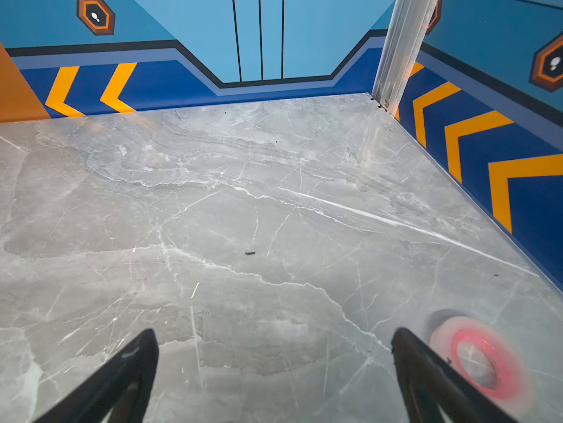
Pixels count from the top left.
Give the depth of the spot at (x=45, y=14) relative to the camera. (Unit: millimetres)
291
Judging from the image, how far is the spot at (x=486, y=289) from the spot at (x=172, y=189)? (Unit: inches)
11.7
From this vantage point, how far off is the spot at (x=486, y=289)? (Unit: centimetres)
18.7
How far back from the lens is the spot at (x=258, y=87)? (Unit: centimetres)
40.3
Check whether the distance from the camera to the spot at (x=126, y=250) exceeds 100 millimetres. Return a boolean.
True
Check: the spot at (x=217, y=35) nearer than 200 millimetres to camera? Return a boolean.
False
